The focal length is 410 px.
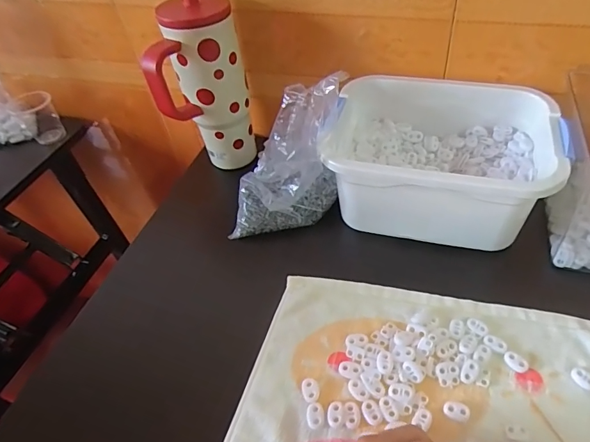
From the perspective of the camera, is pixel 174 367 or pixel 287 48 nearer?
pixel 287 48

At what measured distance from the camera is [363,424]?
345mm

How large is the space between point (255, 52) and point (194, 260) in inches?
13.14

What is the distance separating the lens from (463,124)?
1.726ft

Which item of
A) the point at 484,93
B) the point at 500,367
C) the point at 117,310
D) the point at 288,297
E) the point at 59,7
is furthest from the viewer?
the point at 59,7

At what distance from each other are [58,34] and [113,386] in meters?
0.540

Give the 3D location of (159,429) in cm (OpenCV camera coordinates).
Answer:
(-22.0, 34.4, 68.6)

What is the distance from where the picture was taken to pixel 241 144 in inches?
23.76

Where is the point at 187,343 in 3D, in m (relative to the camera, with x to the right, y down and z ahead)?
(-0.179, 0.209, 0.707)

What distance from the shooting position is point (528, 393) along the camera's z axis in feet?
1.128

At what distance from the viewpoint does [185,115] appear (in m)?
0.536

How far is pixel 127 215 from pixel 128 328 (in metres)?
0.454

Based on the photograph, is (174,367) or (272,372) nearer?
(272,372)

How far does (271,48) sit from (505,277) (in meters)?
0.433

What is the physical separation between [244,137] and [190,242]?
19.1cm

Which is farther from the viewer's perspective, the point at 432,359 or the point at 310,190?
the point at 310,190

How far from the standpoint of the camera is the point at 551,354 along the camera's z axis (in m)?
0.363

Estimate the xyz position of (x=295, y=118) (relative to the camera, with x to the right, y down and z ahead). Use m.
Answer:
(0.003, -0.121, 0.486)

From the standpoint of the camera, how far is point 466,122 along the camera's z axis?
52.4 cm

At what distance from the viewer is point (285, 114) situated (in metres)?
0.494

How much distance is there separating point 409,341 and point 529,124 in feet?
1.018

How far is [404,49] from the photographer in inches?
20.19

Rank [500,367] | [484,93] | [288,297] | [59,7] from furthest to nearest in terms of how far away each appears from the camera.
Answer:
1. [59,7]
2. [484,93]
3. [288,297]
4. [500,367]
